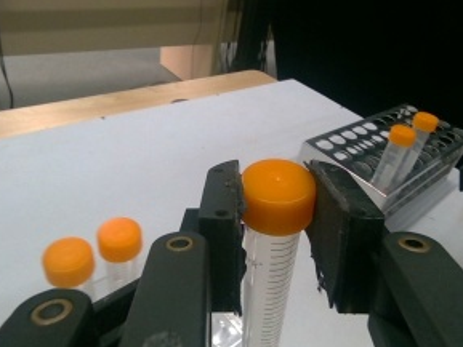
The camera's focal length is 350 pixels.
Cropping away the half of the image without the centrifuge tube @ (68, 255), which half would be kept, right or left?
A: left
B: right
A

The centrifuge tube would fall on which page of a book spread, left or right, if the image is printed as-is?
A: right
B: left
B

